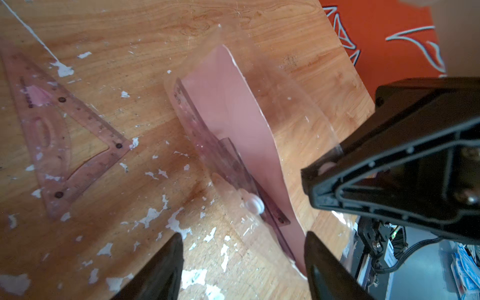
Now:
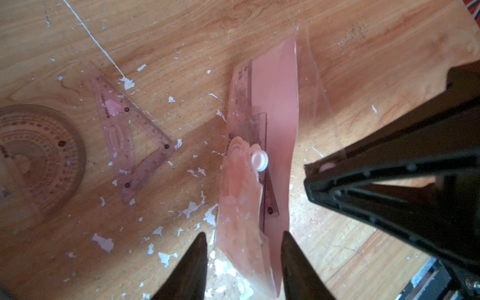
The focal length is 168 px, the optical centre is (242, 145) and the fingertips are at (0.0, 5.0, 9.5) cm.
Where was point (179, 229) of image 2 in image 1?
[135, 242]
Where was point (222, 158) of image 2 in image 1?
[186, 158]
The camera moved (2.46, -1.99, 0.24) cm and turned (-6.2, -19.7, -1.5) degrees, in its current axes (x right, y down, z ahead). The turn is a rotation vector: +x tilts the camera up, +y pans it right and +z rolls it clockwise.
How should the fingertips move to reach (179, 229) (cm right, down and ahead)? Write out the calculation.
In image 1: (135, 242)
Lens distortion: small
With the camera's turn undone = (135, 242) rotated by (6.2, 19.7, 1.5) degrees = (205, 207)
Disparity in x = 205 − 179 = 26 px
Pixels from centre = 205 − 242 = -37 px
Depth = (focal length × move right − pixels from centre × move ahead) ÷ disparity = (168 × 2.46 − (-37) × 0.24) ÷ 26 = (413.28 − (-8.88)) ÷ 26 = 422.16 ÷ 26 = 16.2 cm
Right of the camera ≈ -6.1 cm
Down from the camera ≈ 7.6 cm
From the fingertips = (right, down, depth) − fingertips = (-6.1, 7.6, 16.2) − (0.0, 5.0, 9.5) = (-6.1, 2.6, 6.7) cm
Is that point where the fingertips would close? no
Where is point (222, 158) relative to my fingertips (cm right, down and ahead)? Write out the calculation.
In image 1: (186, 158)
Lens distortion: small
With the camera's turn undone = (186, 158) rotated by (6.2, 19.7, 1.5) degrees = (246, 139)
Disparity in x = 246 − 222 = 24 px
Pixels from centre = 246 − 242 = 4 px
Depth = (focal length × move right − pixels from centre × move ahead) ÷ disparity = (168 × 2.46 − 4 × 0.24) ÷ 24 = (413.28 − 0.96) ÷ 24 = 412.32 ÷ 24 = 17.2 cm
Right of the camera = (x − centre x) × depth ÷ focal length = (222 − 242) × 17.2 ÷ 168 = -2.0 cm
Down from the camera = (y − centre y) × depth ÷ focal length = (158 − 145) × 17.2 ÷ 168 = 1.3 cm
From the fingertips = (right, down, depth) − fingertips = (-2.0, 1.3, 17.2) − (0.0, 5.0, 9.5) = (-2.0, -3.7, 7.7) cm
Is that point where the fingertips would close? no
